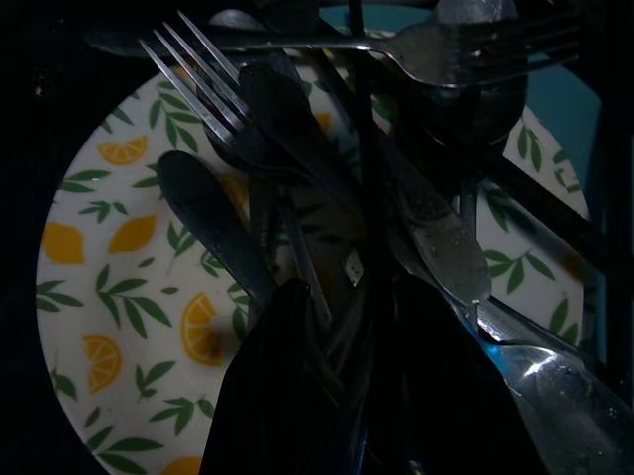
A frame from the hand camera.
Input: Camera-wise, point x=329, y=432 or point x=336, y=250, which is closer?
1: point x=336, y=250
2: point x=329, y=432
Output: 2
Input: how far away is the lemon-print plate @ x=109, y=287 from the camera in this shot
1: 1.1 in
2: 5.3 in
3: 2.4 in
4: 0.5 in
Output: 2
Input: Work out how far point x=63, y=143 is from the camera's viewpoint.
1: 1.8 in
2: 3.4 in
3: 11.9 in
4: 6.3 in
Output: 4
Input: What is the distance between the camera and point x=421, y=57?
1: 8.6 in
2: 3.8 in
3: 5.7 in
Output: 3
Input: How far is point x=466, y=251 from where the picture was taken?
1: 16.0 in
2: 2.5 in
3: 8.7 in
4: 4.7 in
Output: 4
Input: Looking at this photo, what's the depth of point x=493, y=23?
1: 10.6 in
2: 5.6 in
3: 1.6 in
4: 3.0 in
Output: 2
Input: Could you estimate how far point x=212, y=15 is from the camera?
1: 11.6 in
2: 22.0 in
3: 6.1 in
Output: 3
